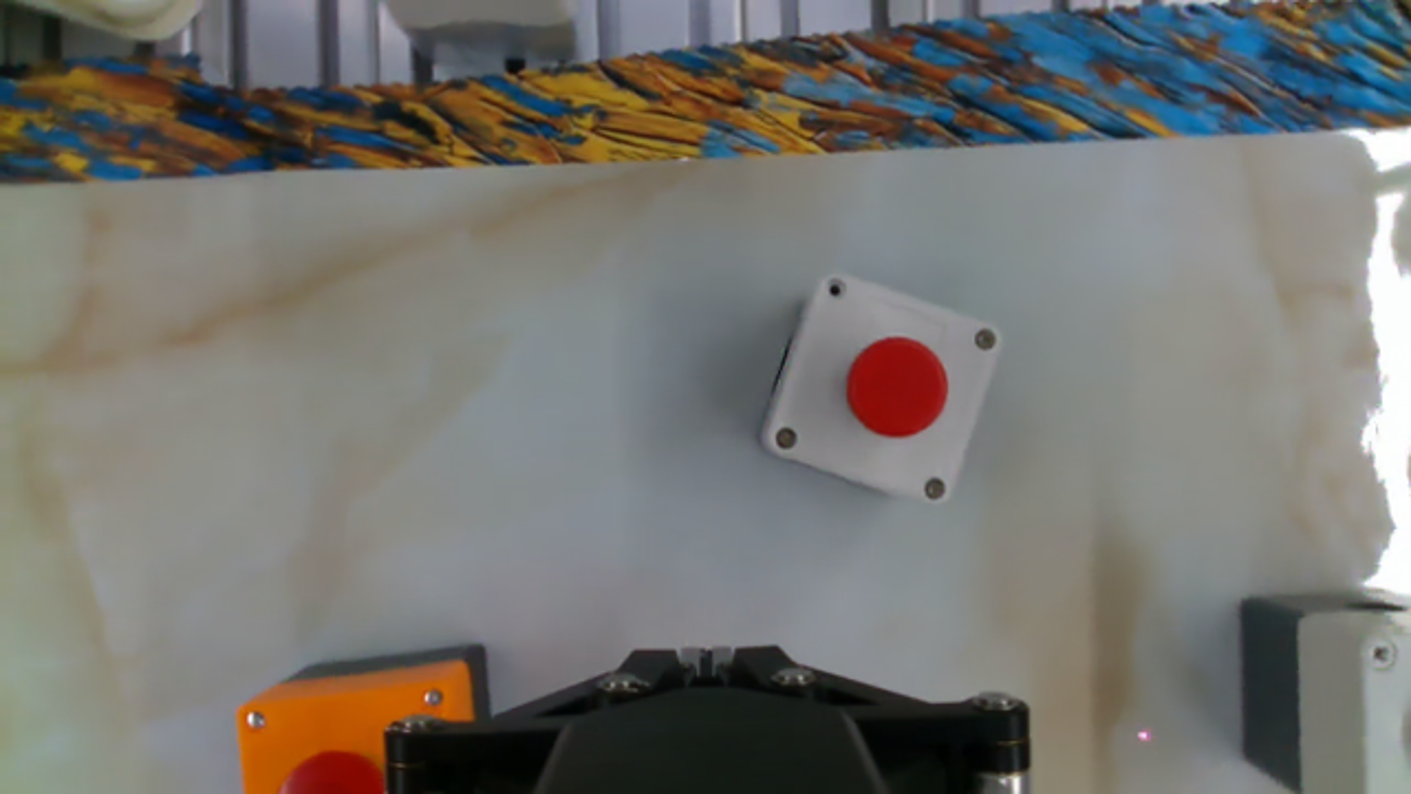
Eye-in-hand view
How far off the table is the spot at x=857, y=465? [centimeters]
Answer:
6.9 cm
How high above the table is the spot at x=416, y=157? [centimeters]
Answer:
0.0 cm
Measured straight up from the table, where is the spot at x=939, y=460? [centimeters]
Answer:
6.9 cm
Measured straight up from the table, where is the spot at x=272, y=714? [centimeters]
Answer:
6.4 cm
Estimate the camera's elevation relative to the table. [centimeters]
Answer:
43.5 cm
